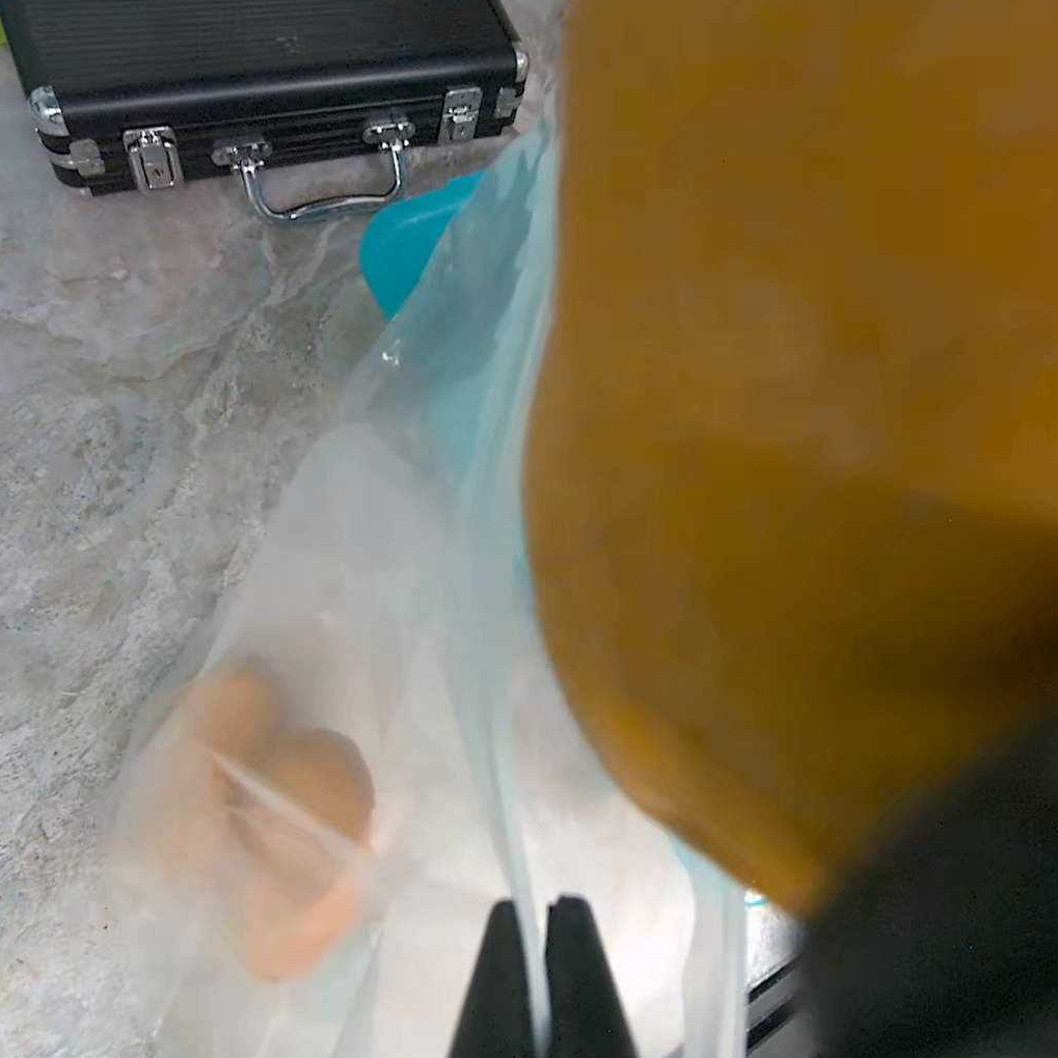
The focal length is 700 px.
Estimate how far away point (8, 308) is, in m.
0.388
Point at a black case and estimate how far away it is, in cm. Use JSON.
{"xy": [237, 30], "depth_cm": 40.9}
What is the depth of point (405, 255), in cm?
36.1
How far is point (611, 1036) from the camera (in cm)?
6.9
